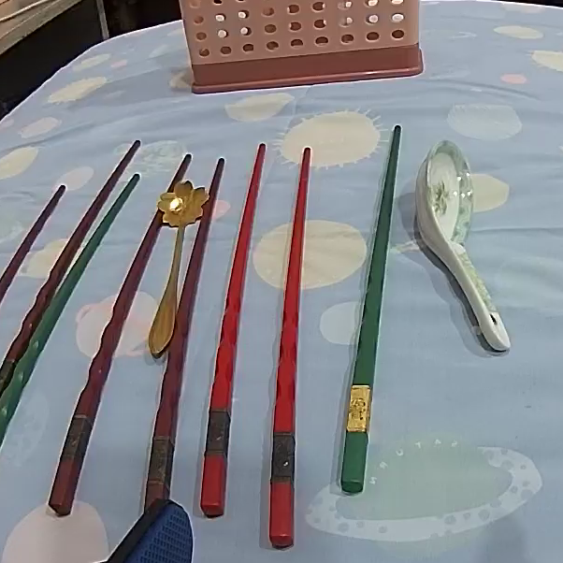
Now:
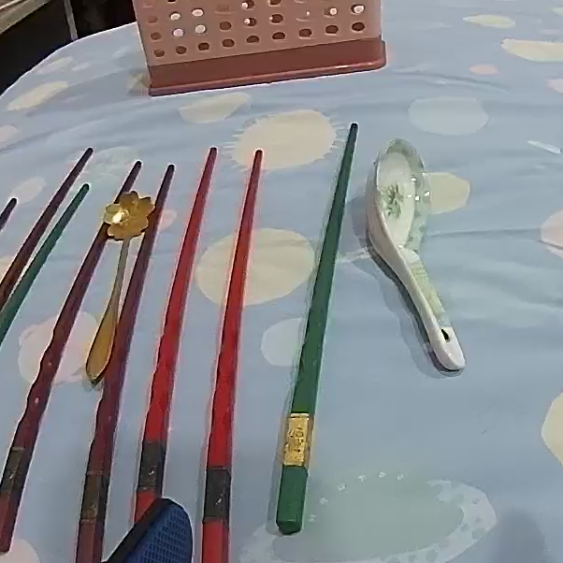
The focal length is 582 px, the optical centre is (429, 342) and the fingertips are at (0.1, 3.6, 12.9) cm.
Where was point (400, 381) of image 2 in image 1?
[452, 359]
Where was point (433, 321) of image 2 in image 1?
[482, 306]
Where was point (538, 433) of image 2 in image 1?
out of view
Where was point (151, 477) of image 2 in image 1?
[219, 442]
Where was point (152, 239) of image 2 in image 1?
[208, 227]
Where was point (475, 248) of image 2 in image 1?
[515, 243]
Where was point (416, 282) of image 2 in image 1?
[465, 272]
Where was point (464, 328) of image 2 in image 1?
[508, 314]
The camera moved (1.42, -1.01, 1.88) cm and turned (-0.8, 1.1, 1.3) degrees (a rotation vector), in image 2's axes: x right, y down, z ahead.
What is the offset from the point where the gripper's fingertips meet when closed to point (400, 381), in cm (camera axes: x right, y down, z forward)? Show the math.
In image 1: (452, 359)
Lens distortion: small
Corrected for the turn = (452, 359) rotated by (0.8, -1.1, -1.3) degrees = (441, 350)
Disparity in x = 441 - 400 = 41 px
Pixels from centre = 441 - 429 = 12 px
Depth = (focal length × move right - pixels from centre × move ahead) / disparity = (582 × 1.42 - 12 × 1.88) / 41 = (826.44 - 22.56) / 41 = 803.88 / 41 = 19.6 cm
Right of the camera = (x - centre x) × depth / focal length = (400 - 429) × 19.6 / 582 = -1.0 cm
Down from the camera = (y - centre y) × depth / focal length = (381 - 342) × 19.6 / 582 = 1.3 cm
From the fingertips = (right, down, depth) - fingertips = (-1.0, 1.3, 19.6) - (0.1, 3.6, 12.9) = (-1.1, -2.3, 6.7) cm
Between the fingers? no
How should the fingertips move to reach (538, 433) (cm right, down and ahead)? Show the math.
In image 1: out of view, so can't triangulate
Depth ≈ 18.8 cm
Right of the camera = (x - centre x) × depth / focal length = (538 - 429) × 18.8 / 582 = 3.5 cm
Down from the camera = (y - centre y) × depth / focal length = (433 - 342) × 18.8 / 582 = 2.9 cm
From the fingertips = (right, down, depth) - fingertips = (3.5, 2.9, 18.8) - (0.1, 3.6, 12.9) = (3.4, -0.7, 5.9) cm
Between the fingers? no
